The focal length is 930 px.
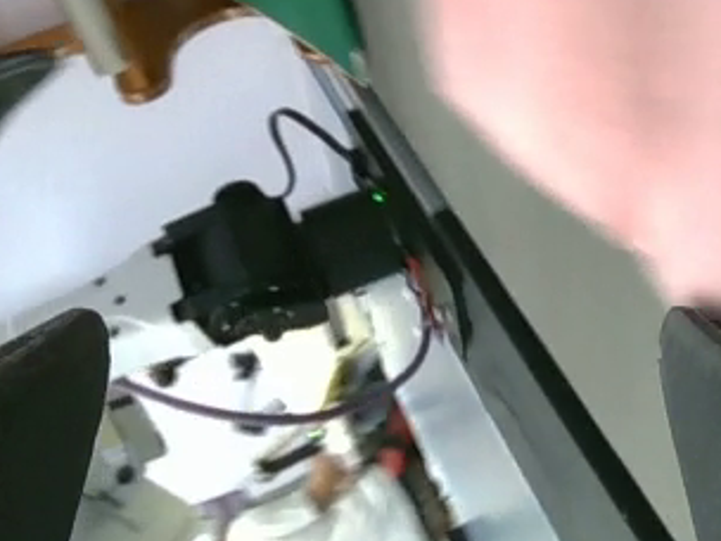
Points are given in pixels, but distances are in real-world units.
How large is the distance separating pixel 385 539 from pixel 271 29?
250.7 centimetres

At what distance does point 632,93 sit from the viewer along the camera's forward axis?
150 millimetres

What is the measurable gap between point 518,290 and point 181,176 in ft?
1.863

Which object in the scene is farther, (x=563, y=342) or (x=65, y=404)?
(x=563, y=342)

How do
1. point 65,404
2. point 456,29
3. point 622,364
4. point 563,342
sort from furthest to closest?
point 563,342 → point 622,364 → point 456,29 → point 65,404

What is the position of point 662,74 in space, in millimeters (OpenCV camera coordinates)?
(48, -31, 142)

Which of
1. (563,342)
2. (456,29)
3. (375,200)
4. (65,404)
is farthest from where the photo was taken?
(375,200)

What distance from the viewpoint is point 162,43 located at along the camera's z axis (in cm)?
71.6

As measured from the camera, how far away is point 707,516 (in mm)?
129

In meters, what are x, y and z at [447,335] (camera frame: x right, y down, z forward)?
(0.057, 0.042, 0.614)

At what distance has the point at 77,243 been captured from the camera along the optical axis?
36.58 inches

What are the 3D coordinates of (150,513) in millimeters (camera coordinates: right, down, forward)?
(-243, 280, 1114)

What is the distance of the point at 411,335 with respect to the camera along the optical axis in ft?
2.607

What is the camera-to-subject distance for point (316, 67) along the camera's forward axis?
764 mm

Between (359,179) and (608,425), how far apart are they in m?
0.333

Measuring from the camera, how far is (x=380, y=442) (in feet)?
10.311

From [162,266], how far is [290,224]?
8.4 cm

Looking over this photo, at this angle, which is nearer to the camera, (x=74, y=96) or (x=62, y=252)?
(x=74, y=96)

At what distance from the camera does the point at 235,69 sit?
86.7 centimetres

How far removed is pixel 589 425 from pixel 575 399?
16 mm

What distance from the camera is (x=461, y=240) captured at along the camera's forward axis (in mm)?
530

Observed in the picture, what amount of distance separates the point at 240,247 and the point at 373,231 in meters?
0.085
